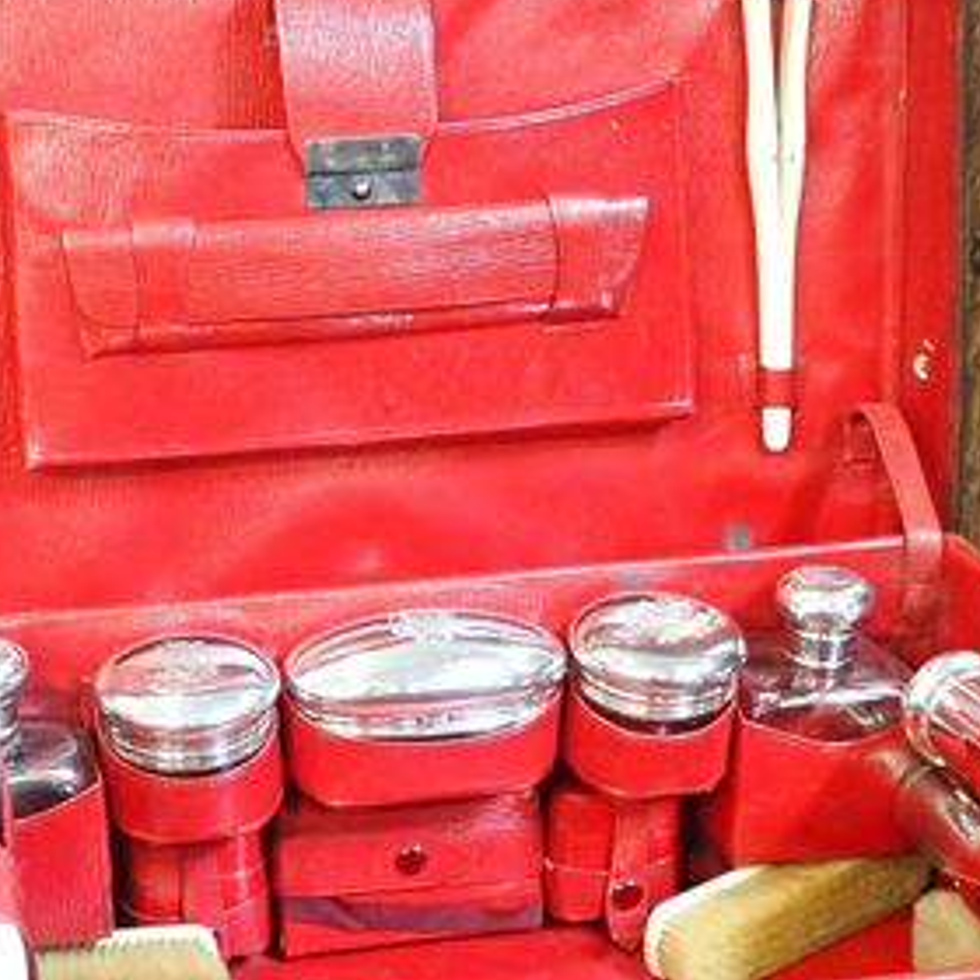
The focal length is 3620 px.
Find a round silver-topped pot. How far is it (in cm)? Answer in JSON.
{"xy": [425, 677], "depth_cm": 120.4}
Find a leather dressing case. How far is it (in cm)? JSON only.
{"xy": [432, 418], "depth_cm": 125.4}
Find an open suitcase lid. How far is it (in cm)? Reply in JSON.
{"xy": [236, 152], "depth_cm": 120.4}
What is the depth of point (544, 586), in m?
1.26
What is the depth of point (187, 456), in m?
1.24
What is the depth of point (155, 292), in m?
1.20
